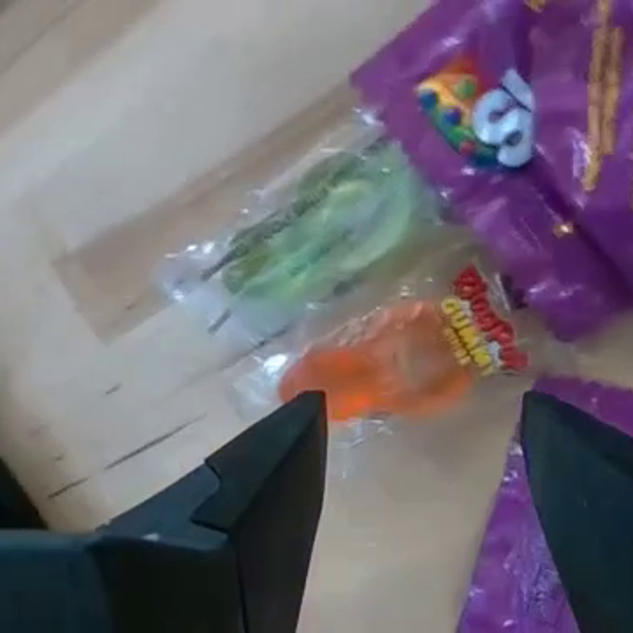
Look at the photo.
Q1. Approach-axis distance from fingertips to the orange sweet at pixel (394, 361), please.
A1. 0.016 meters

